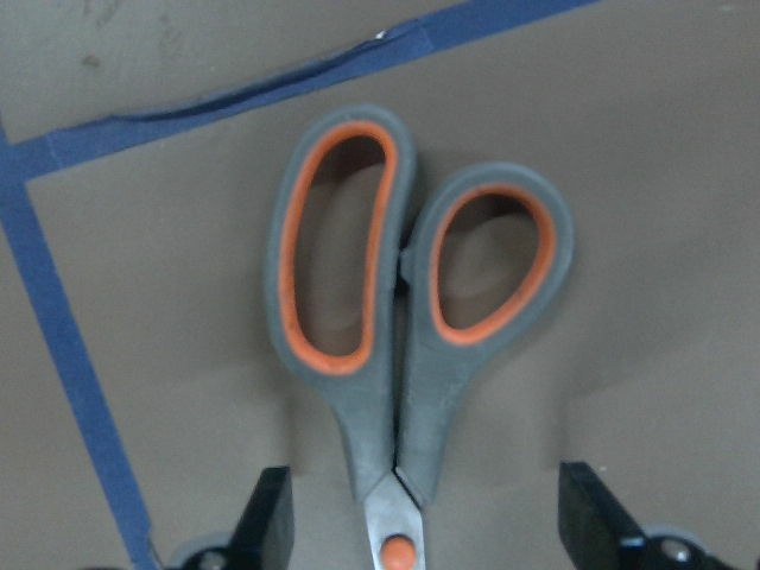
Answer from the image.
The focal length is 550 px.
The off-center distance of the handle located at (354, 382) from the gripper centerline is 1.9 cm left.
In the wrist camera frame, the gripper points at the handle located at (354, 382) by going up.
